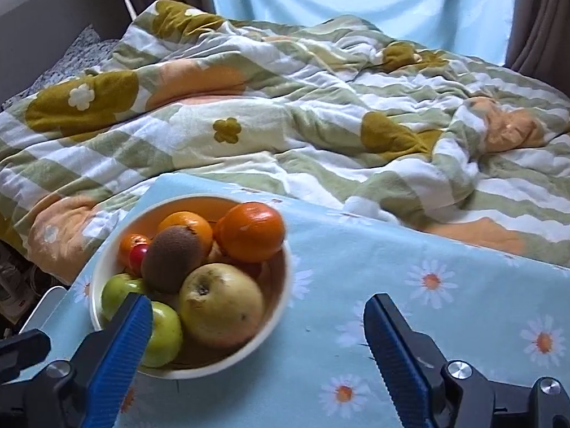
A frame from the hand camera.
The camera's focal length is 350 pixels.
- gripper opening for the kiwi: 42 millimeters
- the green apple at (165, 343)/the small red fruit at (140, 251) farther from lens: The small red fruit
